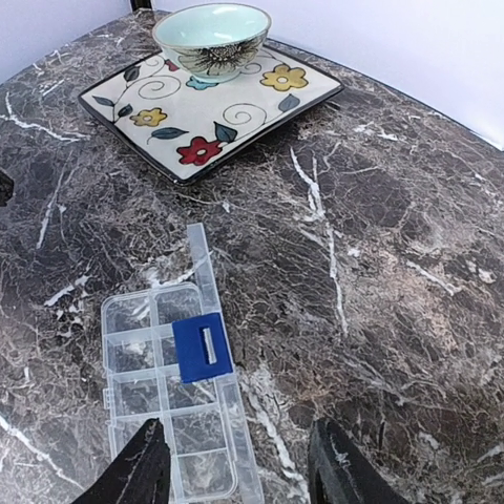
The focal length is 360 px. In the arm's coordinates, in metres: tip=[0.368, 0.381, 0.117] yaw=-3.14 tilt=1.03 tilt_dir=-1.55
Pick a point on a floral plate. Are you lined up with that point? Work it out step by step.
Floral plate: pixel (188, 125)
Spot straight below the gripper: (245, 449)
Error right in the picture: about -0.049 m
Error up in the picture: about 0.263 m
Picture right, in the arm's axes = (cos(yaw), sin(yaw)) = (cos(-3.14), sin(-3.14)) = (-1.000, -0.002)
Picture up, in the arm's axes = (-sin(yaw), cos(yaw)) = (0.002, -1.000)
Move = error right * picture right + error up * picture up = -0.049 * (-1.000, -0.002) + 0.263 * (0.002, -1.000) = (0.050, -0.263) m
Target = tip + move = (0.368, 0.381) + (0.050, -0.263) = (0.418, 0.118) m
Length of the move = sqrt(0.050^2 + (-0.263)^2) = 0.268 m
Lined up (within 0.02 m)? 0.268 >= 0.02, so no
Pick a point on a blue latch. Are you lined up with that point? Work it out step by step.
Blue latch: pixel (204, 359)
Spot straight below the gripper: (245, 449)
Error right in the picture: about -0.014 m
Error up in the picture: about 0.030 m
Picture right, in the arm's axes = (cos(yaw), sin(yaw)) = (cos(-3.14), sin(-3.14)) = (-1.000, -0.002)
Picture up, in the arm's axes = (-sin(yaw), cos(yaw)) = (0.002, -1.000)
Move = error right * picture right + error up * picture up = -0.014 * (-1.000, -0.002) + 0.030 * (0.002, -1.000) = (0.014, -0.030) m
Target = tip + move = (0.368, 0.381) + (0.014, -0.030) = (0.382, 0.351) m
Length of the move = sqrt(0.014^2 + (-0.030)^2) = 0.033 m
Lined up (within 0.02 m)? 0.033 >= 0.02, so no
